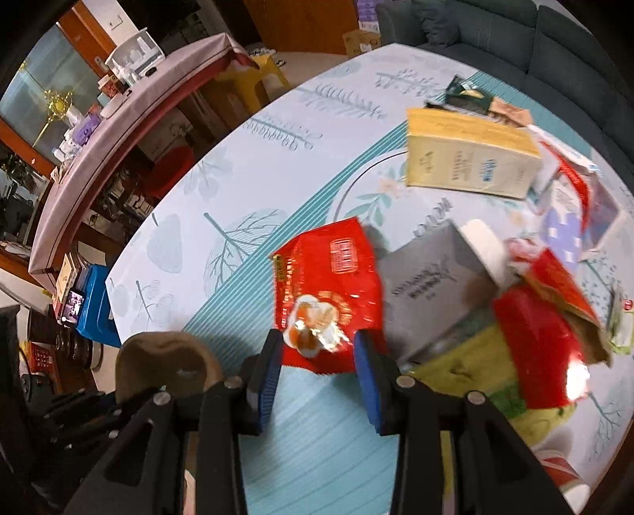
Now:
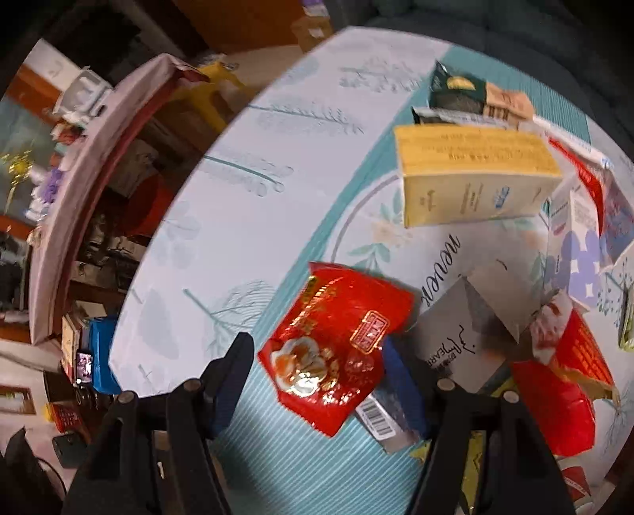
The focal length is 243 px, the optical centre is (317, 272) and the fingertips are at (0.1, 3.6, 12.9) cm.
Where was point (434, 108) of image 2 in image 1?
[445, 103]
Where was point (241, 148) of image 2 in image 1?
[282, 116]
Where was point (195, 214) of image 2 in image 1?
[231, 157]
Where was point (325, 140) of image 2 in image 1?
[353, 120]
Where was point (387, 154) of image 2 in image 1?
[402, 136]
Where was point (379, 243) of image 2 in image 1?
[383, 193]
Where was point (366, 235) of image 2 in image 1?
[373, 187]
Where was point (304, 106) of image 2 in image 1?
[341, 94]
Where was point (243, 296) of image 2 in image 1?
[258, 219]
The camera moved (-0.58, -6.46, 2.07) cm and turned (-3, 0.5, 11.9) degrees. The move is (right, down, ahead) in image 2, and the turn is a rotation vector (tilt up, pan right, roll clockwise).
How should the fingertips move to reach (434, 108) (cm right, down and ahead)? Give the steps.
In image 1: (445, 103)
Lens distortion: too large to triangulate
Estimated depth: about 15.6 cm
Right of the camera: about 10.1 cm
Down from the camera: about -14.2 cm
From the fingertips = (right, down, depth) - fingertips = (10.1, -14.2, 15.6) - (0.1, 3.6, 12.9) = (10.0, -17.8, 2.7) cm
Between the fingers? no
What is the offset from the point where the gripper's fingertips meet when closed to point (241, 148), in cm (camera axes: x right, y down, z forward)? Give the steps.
In image 1: (282, 116)
Lens distortion: too large to triangulate
Estimated depth: about 22.9 cm
Right of the camera: about -8.3 cm
Down from the camera: about -13.5 cm
From the fingertips = (right, down, depth) - fingertips = (-8.3, -13.5, 22.9) - (0.1, 3.6, 12.9) = (-8.4, -17.1, 10.0) cm
Between the fingers? no
